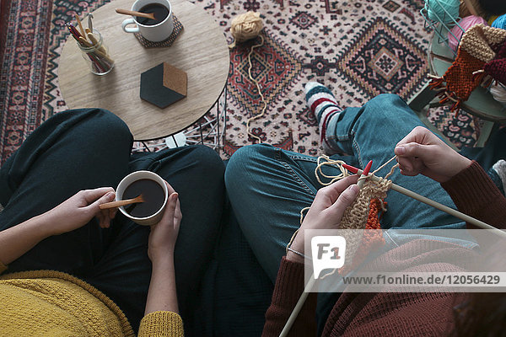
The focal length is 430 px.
How long would a straight line from the knitted fabric piece at (363, 221) to the black hexagonal coaster at (164, 85) be?
A) 34.7 cm B) 50.8 cm
B)
How long would a straight line from the spot at pixel (174, 112) to the white ceramic mug at (139, 177) be?
A) 11.1 cm B) 40.4 cm C) 21.2 cm
C)
How long would a straight line from the spot at pixel (408, 84) to the spot at pixel (241, 38) be?
A) 14.8 cm B) 51.7 cm C) 22.4 cm D) 34.0 cm
B)
From the camera, how far is the spot at pixel (107, 93)?
A) 184.1 cm B) 24.8 cm C) 94.3 cm D) 48.3 cm
C)
How far from the camera would you say the black hexagonal coaster is?
A) 92.3 cm B) 44.7 cm
A)
Which is farther out, the knitted fabric piece at (363, 221) or the spot at pixel (408, 84)?
A) the spot at pixel (408, 84) B) the knitted fabric piece at (363, 221)
A)
The white ceramic mug at (139, 177) — depth?
A) 142.2 cm B) 76.1 cm
B)
What distance separates the spot at pixel (174, 112) from the camera?
A) 92.2 cm B) 43.1 cm C) 421.4 cm D) 197.1 cm
A)
